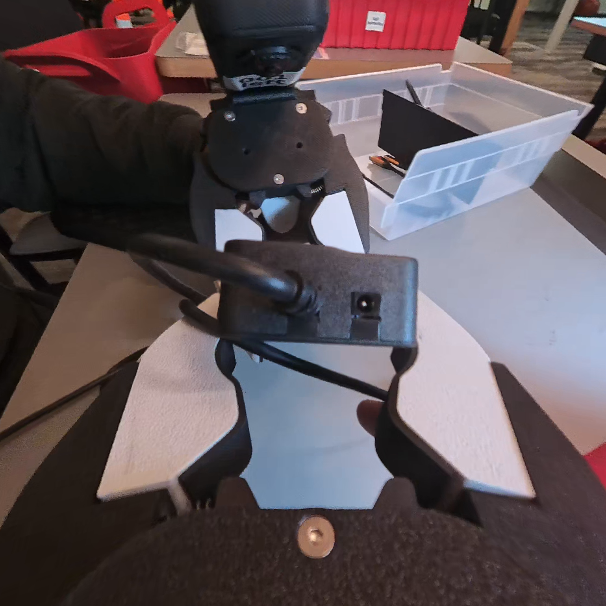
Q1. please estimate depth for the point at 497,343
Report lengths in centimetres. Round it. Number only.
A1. 26

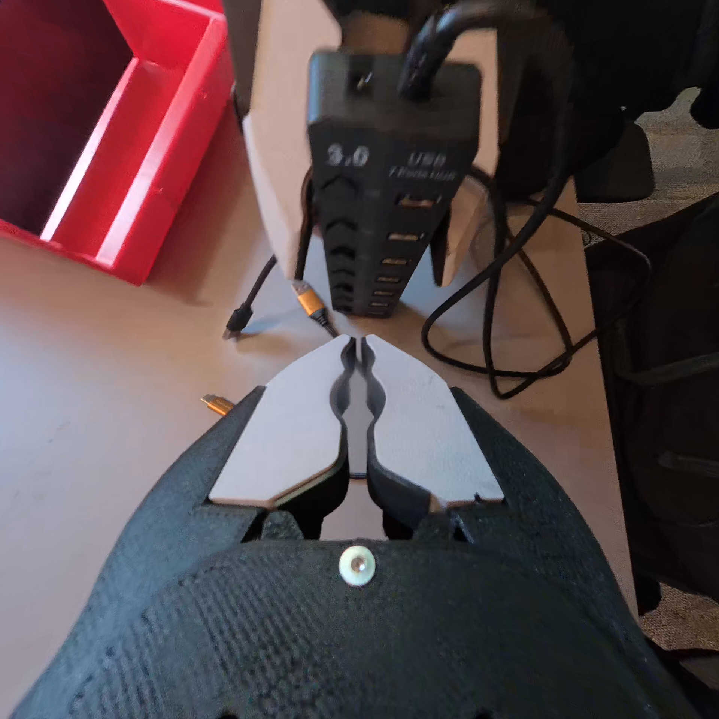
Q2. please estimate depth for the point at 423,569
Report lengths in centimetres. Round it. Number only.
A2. 5

